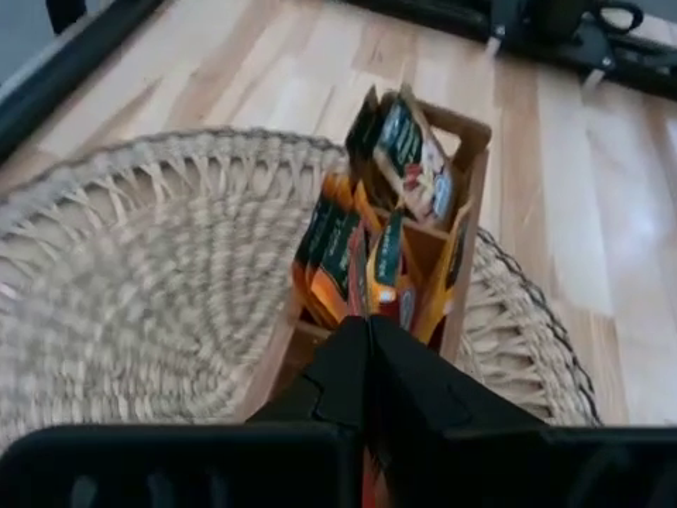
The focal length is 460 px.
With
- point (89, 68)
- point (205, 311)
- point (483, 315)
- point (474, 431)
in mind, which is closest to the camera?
point (474, 431)

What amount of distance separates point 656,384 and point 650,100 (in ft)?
1.082

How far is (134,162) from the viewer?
0.293 m

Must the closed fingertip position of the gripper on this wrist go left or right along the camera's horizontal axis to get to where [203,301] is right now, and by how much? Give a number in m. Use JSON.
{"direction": "left", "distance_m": 0.081}

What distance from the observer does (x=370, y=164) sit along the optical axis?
0.226 metres

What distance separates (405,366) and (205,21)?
0.426 m

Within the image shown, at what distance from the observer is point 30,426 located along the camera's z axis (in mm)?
197

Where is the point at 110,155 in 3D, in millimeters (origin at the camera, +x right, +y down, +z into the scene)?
(-148, -64, 293)

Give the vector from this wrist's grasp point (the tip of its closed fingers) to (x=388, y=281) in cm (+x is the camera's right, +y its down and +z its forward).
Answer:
(1.4, -0.8, 8.4)

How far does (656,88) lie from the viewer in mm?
471

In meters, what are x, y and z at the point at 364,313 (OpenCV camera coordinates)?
(0.011, 0.025, 0.195)

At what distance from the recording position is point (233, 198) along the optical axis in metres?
0.293

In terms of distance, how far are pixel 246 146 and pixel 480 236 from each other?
0.173 meters

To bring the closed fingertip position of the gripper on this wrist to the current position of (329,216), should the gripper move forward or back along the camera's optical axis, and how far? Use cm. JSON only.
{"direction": "forward", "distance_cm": 9.7}

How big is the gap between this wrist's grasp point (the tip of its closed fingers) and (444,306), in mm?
111

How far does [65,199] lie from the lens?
0.880ft

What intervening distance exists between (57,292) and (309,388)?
218 mm

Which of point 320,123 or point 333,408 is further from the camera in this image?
point 320,123

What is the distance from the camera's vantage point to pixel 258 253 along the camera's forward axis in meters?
0.273

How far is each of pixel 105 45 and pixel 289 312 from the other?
0.294m

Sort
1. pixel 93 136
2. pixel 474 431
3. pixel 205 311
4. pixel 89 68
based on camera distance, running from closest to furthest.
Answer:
pixel 474 431 < pixel 205 311 < pixel 93 136 < pixel 89 68

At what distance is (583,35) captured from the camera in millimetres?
464

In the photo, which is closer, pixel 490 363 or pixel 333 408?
pixel 333 408

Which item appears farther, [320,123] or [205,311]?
[320,123]

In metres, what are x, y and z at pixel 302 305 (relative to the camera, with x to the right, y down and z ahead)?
(-0.015, 0.022, 0.193)

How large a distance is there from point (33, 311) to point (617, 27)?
58.2 cm

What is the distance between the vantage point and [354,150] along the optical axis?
0.229m
